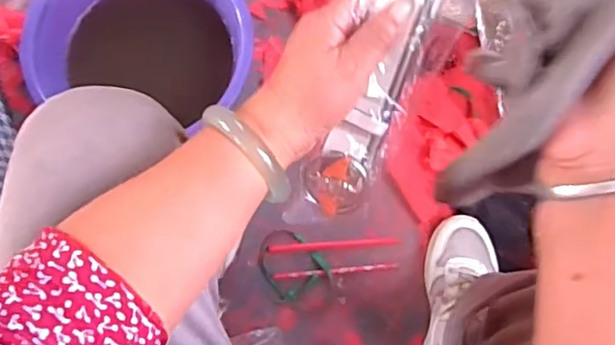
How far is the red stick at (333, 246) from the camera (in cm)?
83.4
